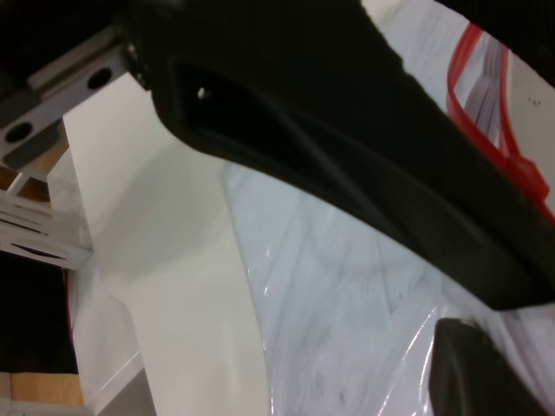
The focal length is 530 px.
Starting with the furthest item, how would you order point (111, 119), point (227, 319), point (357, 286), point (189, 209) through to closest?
point (111, 119)
point (189, 209)
point (227, 319)
point (357, 286)

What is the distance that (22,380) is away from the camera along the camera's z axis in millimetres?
945

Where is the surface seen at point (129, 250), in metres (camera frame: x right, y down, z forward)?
(-0.125, 0.033, 0.460)

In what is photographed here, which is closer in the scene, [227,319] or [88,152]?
[227,319]

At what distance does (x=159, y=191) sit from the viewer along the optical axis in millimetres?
456

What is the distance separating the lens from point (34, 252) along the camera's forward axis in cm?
89.6

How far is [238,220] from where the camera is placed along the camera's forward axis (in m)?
0.376

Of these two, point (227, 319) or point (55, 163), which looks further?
point (55, 163)

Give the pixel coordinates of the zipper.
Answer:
[507,155]

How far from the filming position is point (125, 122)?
53.6 centimetres

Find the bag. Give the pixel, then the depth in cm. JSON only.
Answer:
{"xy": [329, 302], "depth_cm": 30.1}

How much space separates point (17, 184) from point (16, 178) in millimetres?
12

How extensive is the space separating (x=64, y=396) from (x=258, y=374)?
2.543 ft

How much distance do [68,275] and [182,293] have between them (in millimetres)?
718

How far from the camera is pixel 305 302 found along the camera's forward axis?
12.33 inches

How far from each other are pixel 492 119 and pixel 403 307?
105 mm

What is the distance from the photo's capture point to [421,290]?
263 millimetres

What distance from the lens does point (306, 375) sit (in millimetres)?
297

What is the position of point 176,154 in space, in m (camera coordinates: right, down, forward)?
(-0.083, -0.050, 0.456)
